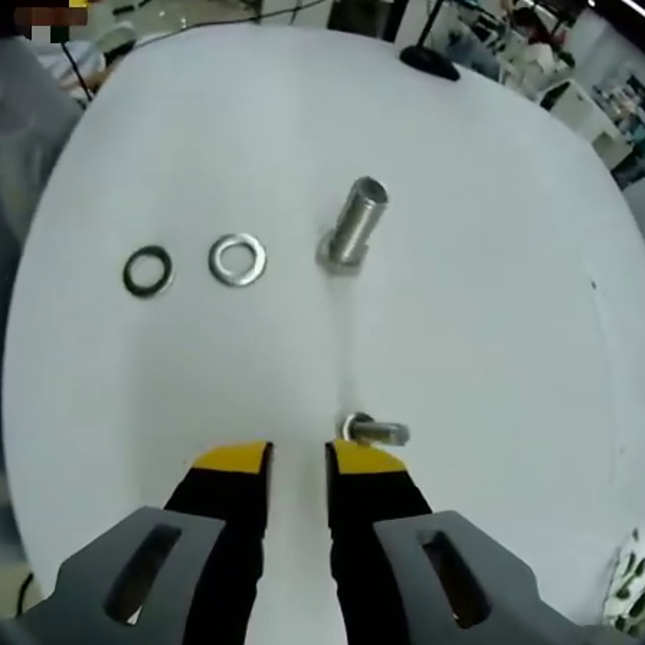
estimated width of the small washer seen at 228,277 ... 3cm.
